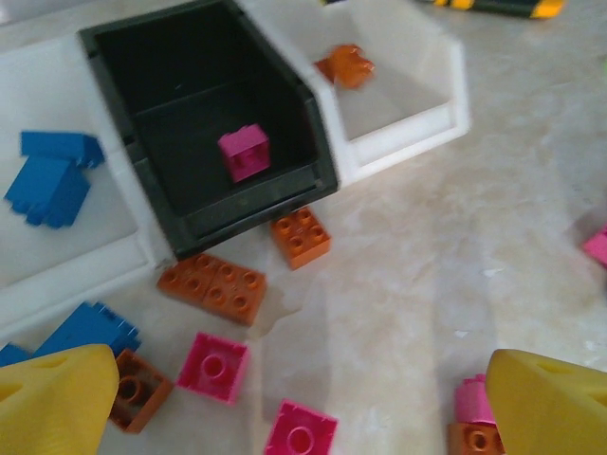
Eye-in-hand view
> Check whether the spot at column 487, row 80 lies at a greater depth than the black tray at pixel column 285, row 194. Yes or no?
yes
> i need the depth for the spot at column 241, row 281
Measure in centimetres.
It's about 23.5 centimetres away.
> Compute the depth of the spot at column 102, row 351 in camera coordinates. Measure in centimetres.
The spot at column 102, row 351 sits about 8.9 centimetres away.
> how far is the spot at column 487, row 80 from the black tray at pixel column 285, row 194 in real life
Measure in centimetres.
It's about 26.1 centimetres.
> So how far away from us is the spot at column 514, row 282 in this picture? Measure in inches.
10.2 inches.
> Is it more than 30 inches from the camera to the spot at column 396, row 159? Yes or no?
no
